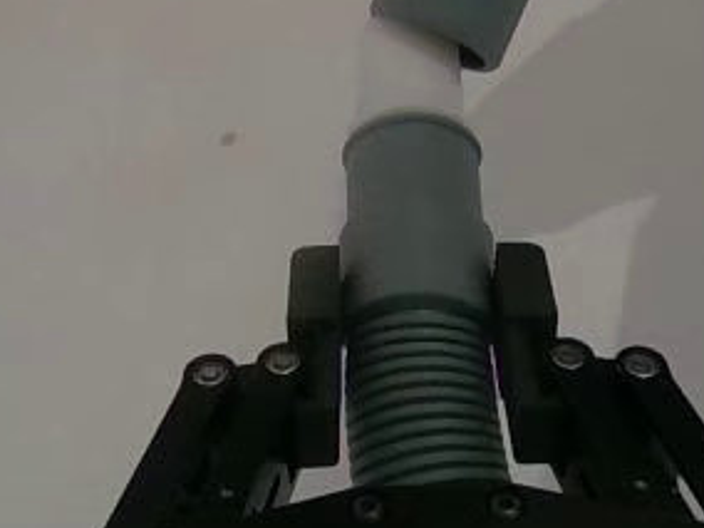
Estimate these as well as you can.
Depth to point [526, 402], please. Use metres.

0.149 metres

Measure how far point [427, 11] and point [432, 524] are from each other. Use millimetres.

102 millimetres

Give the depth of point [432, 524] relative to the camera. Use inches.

4.4 inches

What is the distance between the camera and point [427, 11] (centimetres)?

17.9 centimetres

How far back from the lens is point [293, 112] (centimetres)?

36.0 centimetres

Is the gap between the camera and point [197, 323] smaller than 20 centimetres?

no

